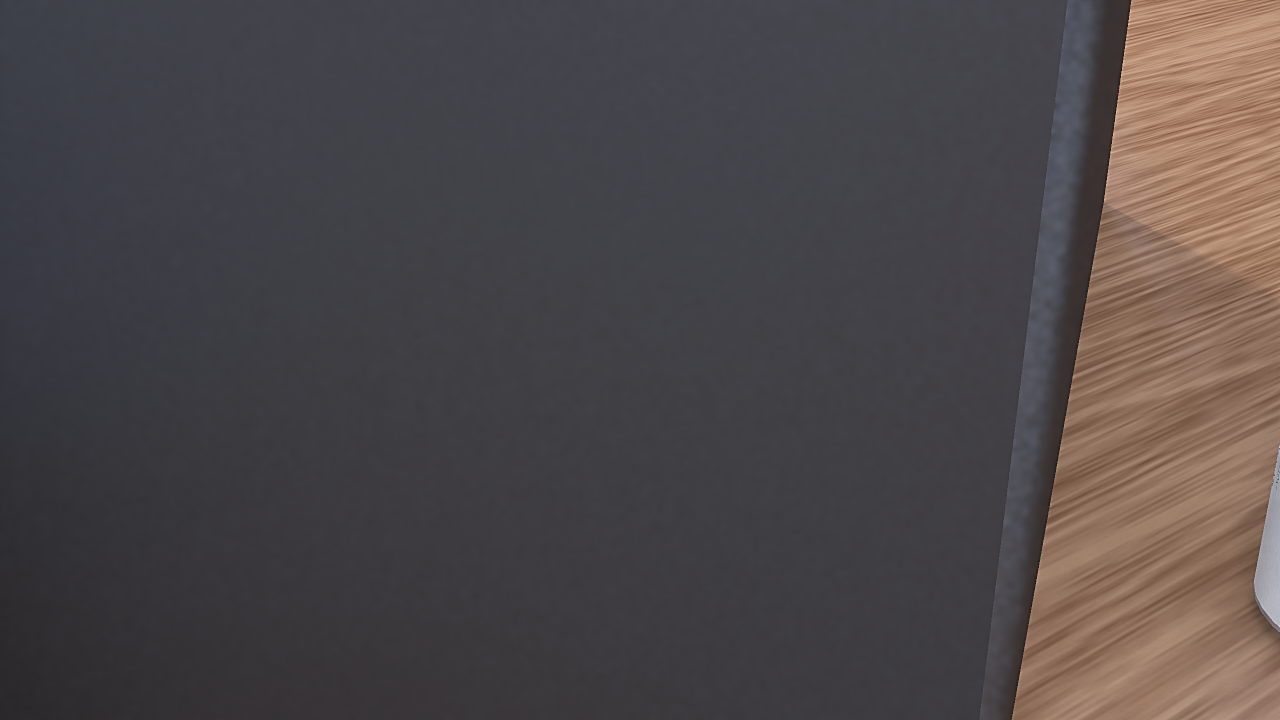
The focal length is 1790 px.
range to point (846,488) (meters): 0.156
point (607,327) z-depth (meters): 0.157
depth reading for point (258,115) (meters): 0.159
depth gap point (1188,486) vs point (1092,32) (meters): 0.165
